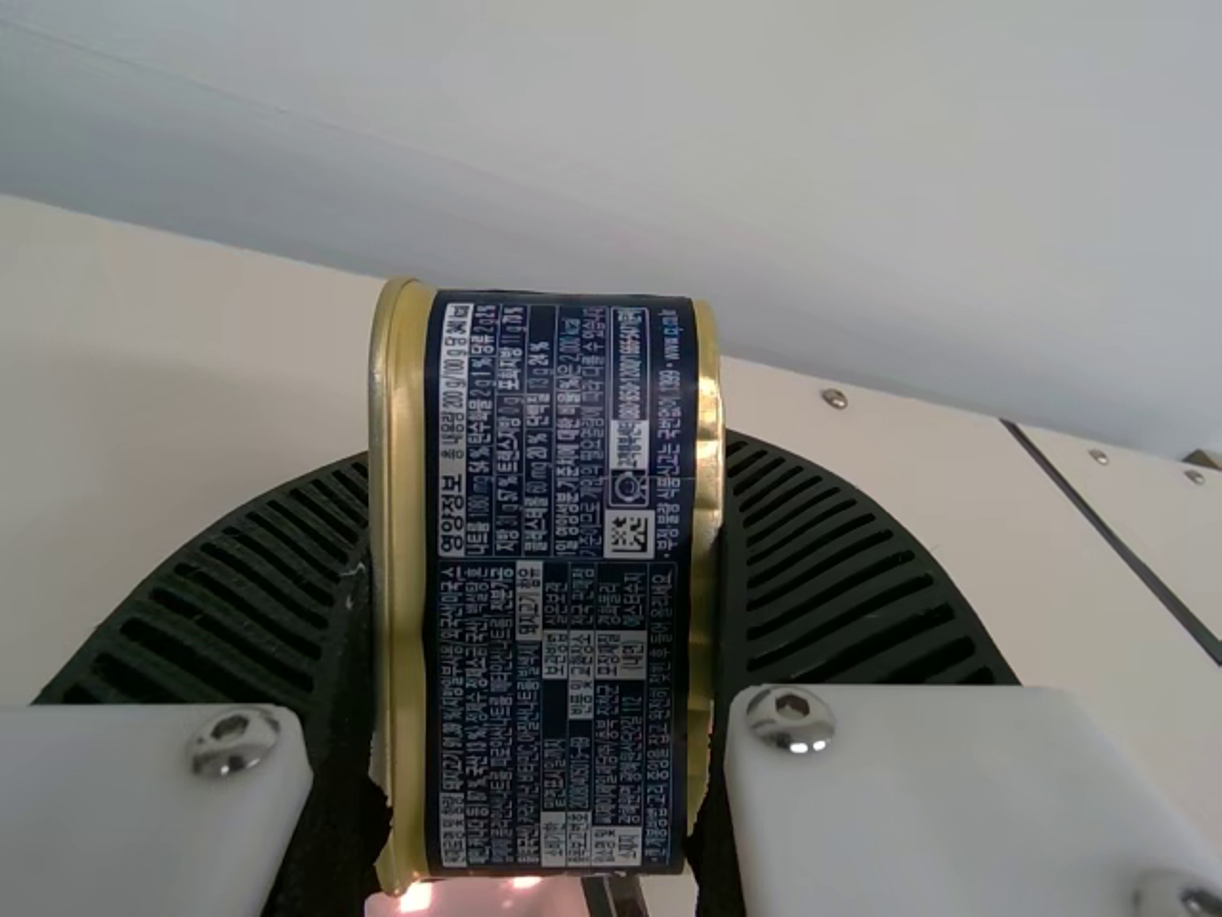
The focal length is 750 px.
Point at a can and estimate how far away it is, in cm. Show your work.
Position in the image: (560, 575)
Edge pixels: (545, 294), (554, 873)
Apparent size = sqrt((554 - 545)^2 + (873 - 294)^2) = 579 px
Actual size ≈ 8.2 cm
Distance from the camera = focal length * actual size / apparent size = 750 * 8.2 / 579 = 10.6 cm
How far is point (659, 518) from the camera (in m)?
0.101
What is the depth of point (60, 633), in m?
0.154
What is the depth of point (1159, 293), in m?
0.481
